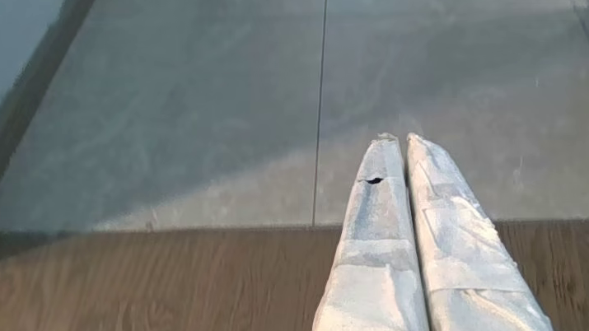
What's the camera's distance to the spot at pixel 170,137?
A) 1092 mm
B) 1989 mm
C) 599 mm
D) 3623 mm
A
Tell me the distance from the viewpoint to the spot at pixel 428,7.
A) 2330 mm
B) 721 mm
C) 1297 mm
C
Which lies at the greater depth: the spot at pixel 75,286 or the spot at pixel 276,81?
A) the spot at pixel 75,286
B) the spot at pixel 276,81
B
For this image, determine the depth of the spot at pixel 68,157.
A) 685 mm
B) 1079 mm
B
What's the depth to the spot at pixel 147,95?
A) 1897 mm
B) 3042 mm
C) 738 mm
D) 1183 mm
D
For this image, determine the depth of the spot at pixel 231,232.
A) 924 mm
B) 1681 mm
A
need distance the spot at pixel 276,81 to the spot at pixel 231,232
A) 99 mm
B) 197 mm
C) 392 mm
C
